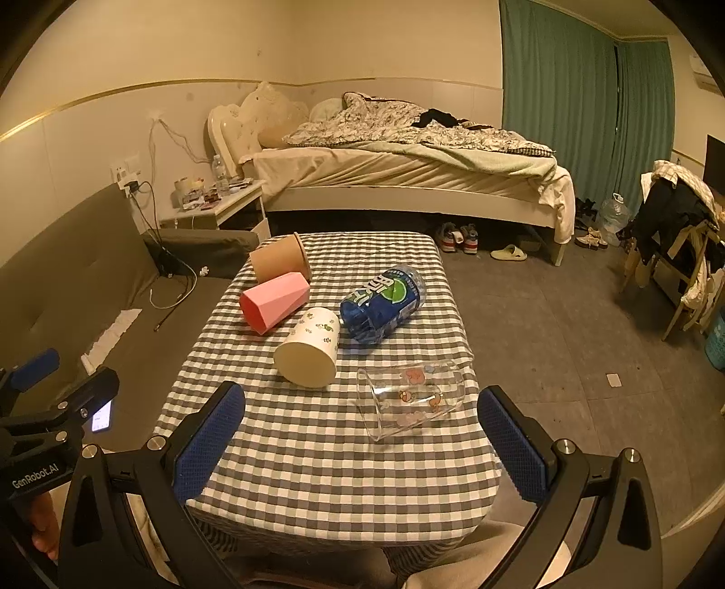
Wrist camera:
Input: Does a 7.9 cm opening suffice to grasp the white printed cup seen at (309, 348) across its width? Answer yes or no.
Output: Yes
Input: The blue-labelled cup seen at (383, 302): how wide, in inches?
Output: 2.7 in
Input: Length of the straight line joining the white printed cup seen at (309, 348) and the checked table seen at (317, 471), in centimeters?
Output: 12.8 cm
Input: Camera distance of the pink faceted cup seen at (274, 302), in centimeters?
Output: 36.9 cm
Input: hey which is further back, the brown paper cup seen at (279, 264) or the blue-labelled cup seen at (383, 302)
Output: The brown paper cup
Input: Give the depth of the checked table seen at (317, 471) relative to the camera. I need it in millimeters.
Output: 235 mm
